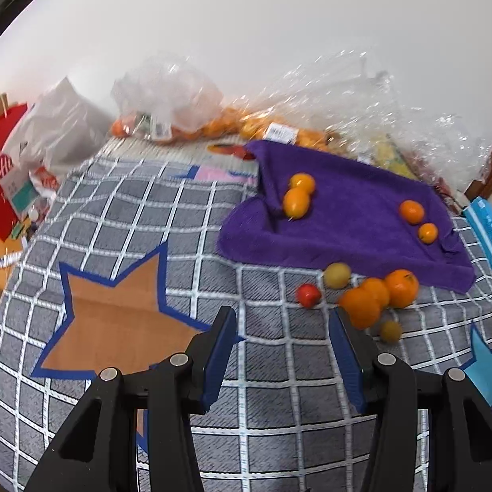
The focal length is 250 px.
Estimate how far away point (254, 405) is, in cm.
15.7
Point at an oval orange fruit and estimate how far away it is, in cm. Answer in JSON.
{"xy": [403, 285], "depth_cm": 23.7}
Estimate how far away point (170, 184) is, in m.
0.290
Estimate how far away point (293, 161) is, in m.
0.364
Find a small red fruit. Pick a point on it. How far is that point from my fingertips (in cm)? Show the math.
Where the fingertips would meet: pixel (281, 314), depth ≈ 13.1 cm
Small red fruit: pixel (307, 294), depth ≈ 22.2 cm
Forward = object depth - fingertip depth = 22.2 - 13.1 = 9.1 cm
Right of the fingertips ≈ 2.3 cm
Down from the fingertips ≈ 0.5 cm
Straight-line distance = √(forward² + right² + down²) = √(9.1² + 2.3² + 0.5²) = 9.4 cm
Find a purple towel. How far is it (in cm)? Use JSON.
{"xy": [351, 224], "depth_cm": 32.2}
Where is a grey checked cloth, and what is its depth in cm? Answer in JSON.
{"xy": [283, 427], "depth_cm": 14.9}
